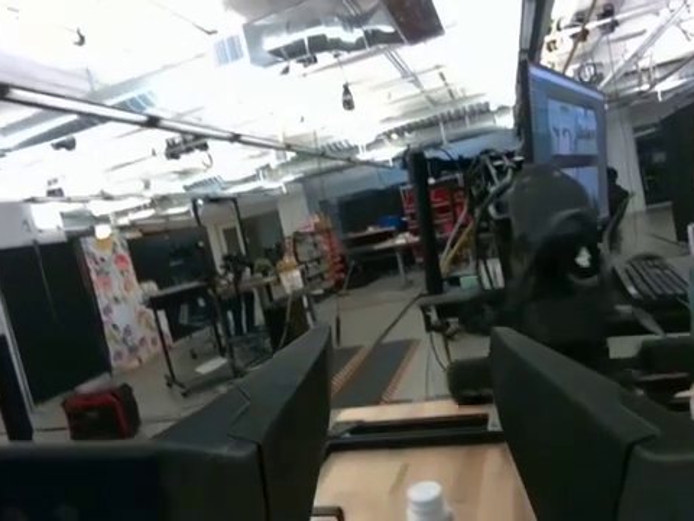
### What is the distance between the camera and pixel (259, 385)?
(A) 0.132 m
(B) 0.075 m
(B)

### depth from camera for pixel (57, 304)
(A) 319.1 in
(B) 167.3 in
(B)

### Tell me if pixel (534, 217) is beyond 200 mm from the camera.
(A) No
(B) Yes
(B)

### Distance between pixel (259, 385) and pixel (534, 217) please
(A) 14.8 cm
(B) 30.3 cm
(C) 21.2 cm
(B)

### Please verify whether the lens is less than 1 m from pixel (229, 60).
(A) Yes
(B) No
(B)

